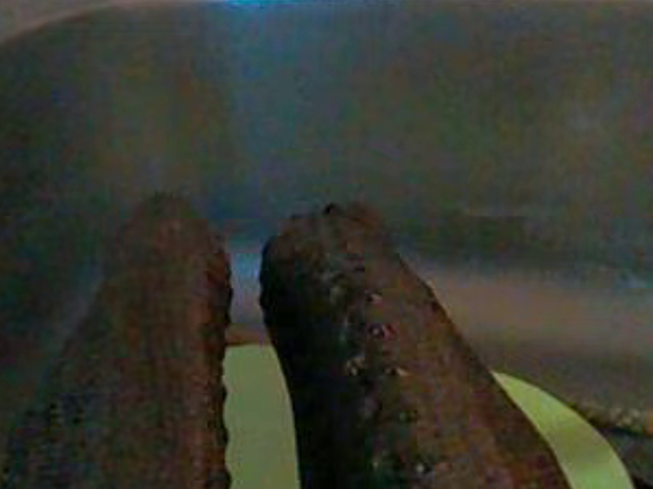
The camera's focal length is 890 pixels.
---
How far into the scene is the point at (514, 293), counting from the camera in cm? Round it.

around 46 cm

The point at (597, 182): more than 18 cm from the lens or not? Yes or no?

yes

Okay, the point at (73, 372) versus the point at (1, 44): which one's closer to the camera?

the point at (73, 372)

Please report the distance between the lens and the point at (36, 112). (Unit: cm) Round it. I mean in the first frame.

around 36 cm

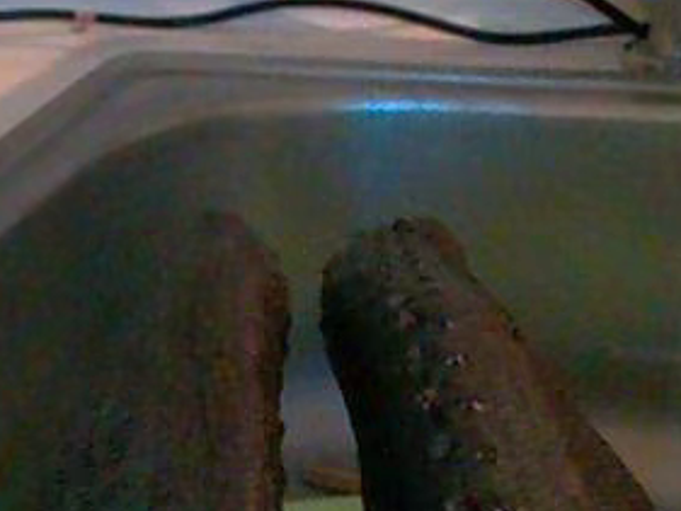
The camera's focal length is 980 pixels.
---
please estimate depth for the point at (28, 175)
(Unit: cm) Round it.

around 34 cm

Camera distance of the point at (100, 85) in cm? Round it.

around 42 cm

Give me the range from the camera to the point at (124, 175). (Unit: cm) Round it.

around 37 cm

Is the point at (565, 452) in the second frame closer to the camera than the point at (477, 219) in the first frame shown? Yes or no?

yes

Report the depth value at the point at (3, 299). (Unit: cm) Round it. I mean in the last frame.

around 30 cm

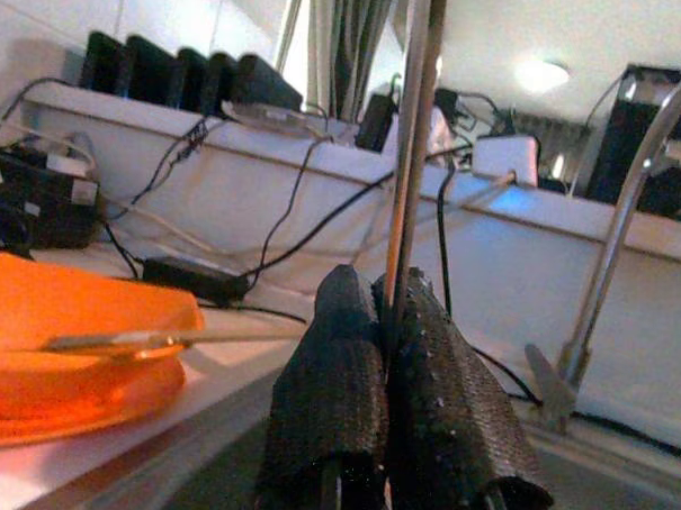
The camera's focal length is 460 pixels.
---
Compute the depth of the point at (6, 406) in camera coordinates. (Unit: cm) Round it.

around 22 cm

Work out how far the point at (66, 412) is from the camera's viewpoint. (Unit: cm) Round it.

around 24 cm

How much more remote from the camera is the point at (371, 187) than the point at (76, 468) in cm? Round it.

around 26 cm

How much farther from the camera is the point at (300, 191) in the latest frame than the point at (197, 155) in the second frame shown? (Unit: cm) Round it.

19 cm

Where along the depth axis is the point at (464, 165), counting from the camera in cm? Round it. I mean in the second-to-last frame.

around 42 cm

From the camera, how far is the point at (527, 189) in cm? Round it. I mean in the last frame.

around 48 cm

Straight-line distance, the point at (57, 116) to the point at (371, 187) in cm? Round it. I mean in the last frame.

around 58 cm

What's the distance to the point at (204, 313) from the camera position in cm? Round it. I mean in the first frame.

around 8 cm

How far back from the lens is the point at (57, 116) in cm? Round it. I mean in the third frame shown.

around 74 cm

